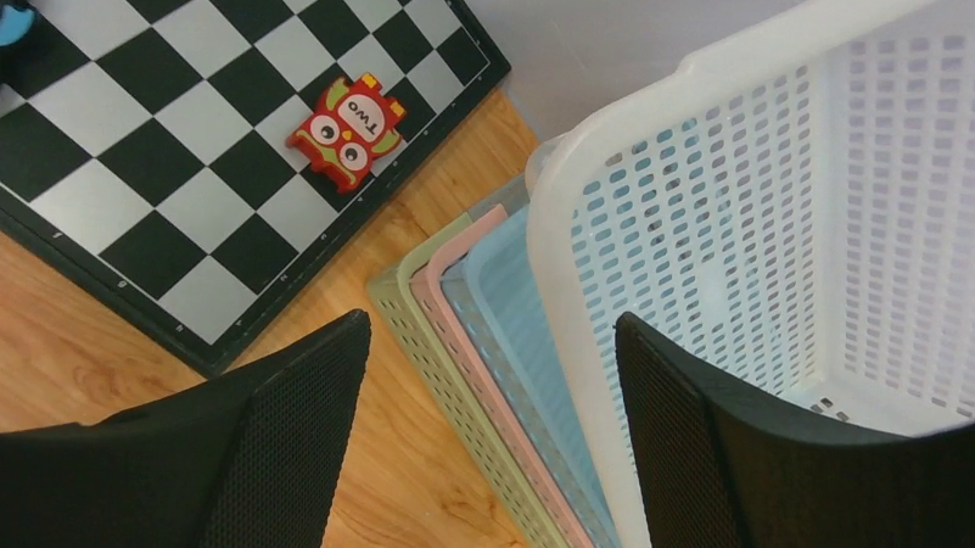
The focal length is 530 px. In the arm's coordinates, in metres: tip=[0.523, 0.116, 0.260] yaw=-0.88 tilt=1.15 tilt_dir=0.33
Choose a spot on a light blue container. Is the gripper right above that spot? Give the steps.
Light blue container: pixel (488, 286)
Where the gripper would land: (282, 327)
Offset right in the image ≈ 0.061 m
Offset up in the image ≈ 0.020 m
Image right, in the arm's axes = (cos(yaw), sin(yaw)) = (cos(-0.88), sin(-0.88)) = (0.637, -0.771)
Image up, in the arm's axes = (-sin(yaw), cos(yaw)) = (0.771, 0.637)
Move = offset right * image right + offset up * image up = 0.061 * (0.637, -0.771) + 0.020 * (0.771, 0.637) = (0.054, -0.034) m
New position = tip + move = (0.523, 0.116) + (0.054, -0.034) = (0.577, 0.082) m
Length of the move = sqrt(0.054^2 + (-0.034)^2) = 0.064 m
Lined up (within 0.02 m)? 0.064 >= 0.02, so no
